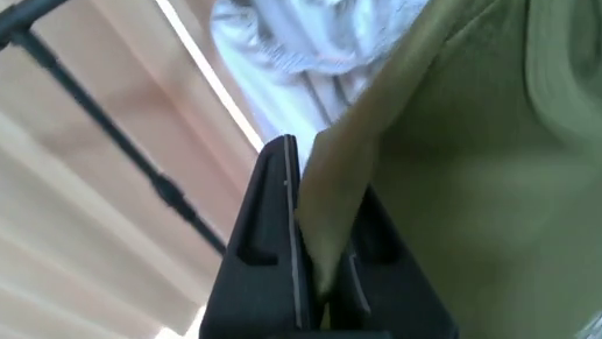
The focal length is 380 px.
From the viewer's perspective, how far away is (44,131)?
750 millimetres

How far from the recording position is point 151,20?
2.263ft

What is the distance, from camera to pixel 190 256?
1.13 meters

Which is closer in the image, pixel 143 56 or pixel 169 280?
pixel 143 56

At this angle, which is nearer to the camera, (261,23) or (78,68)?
(261,23)

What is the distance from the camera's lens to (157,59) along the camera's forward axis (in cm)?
74.9

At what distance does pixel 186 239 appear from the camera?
1.08 metres

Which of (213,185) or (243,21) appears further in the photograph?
(213,185)

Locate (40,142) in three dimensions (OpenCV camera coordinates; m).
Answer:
(-0.552, -0.057, 0.761)

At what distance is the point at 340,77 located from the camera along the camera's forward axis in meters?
0.45

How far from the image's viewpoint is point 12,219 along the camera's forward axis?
846mm

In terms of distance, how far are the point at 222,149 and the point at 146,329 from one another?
0.78m

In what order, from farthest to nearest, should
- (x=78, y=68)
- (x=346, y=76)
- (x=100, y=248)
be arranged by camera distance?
(x=100, y=248)
(x=78, y=68)
(x=346, y=76)

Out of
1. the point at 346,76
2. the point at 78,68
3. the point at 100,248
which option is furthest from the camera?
the point at 100,248

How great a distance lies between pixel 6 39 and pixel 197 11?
1.180 feet

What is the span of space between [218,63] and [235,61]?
166mm

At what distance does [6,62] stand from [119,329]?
36.93 inches

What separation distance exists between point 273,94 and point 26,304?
3.239 ft

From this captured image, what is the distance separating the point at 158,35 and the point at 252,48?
0.28 m

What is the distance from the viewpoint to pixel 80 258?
0.99 meters

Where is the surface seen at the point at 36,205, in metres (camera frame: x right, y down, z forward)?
(-0.623, 0.085, 0.848)

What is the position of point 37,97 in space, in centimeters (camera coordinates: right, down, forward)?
(-51.8, -14.2, 70.7)

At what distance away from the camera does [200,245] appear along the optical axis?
1112mm
